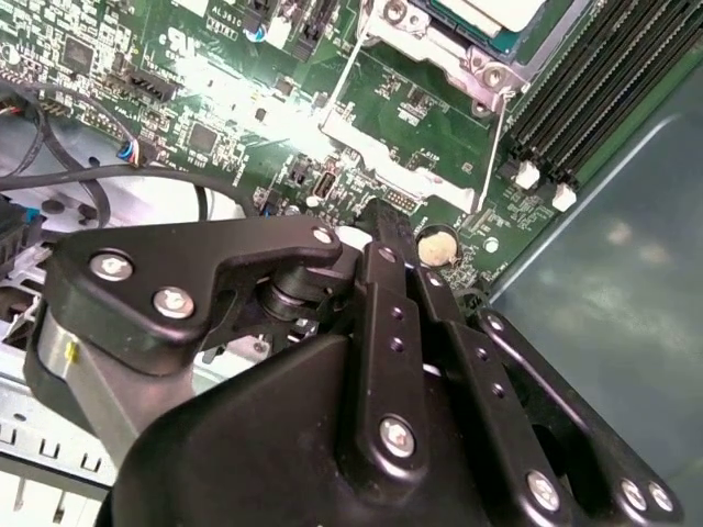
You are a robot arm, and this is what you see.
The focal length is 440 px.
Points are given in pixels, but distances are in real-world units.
Question: What distance is there between the spot at (365, 118) and the spot at (17, 394)?
Answer: 18.8 centimetres.

Question: camera to the spot at (171, 268) distance pls
Answer: 8.1 centimetres.

Question: So is the spot at (365, 118) further from the camera than 9 centimetres, would you say? Yes or no?
Answer: Yes.

Question: what depth is the spot at (681, 352) at
Answer: 17.7 centimetres.

